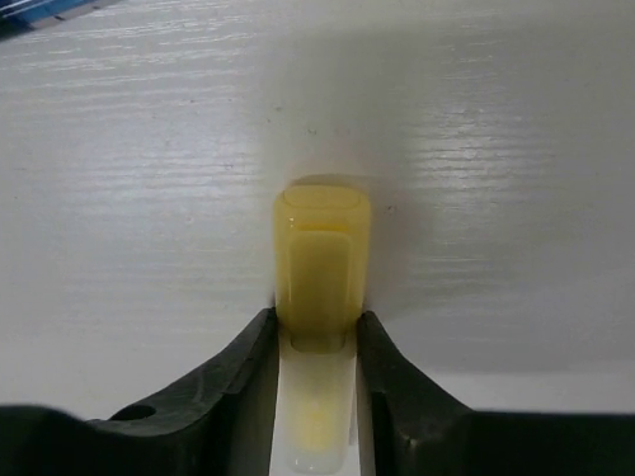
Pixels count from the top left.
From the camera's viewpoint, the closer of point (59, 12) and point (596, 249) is point (59, 12).
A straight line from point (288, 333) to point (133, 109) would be 0.067 m long.
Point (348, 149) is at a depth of 0.118 m.
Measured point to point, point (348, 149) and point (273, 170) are 0.019 m apart.
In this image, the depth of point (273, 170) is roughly 0.123 m.
